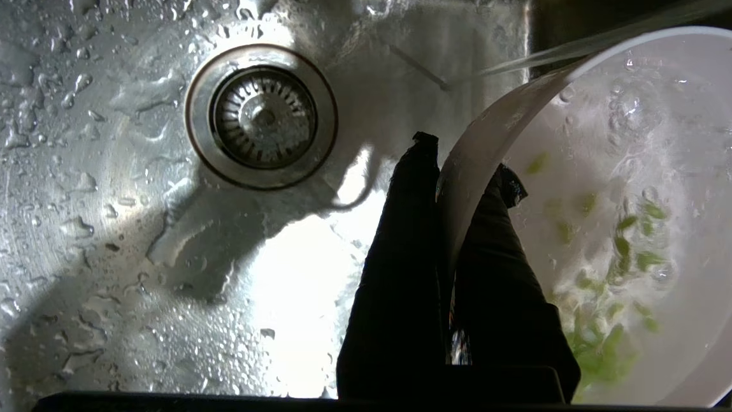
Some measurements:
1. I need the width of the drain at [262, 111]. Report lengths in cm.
11.2 centimetres
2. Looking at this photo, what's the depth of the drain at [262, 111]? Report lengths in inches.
13.0 inches
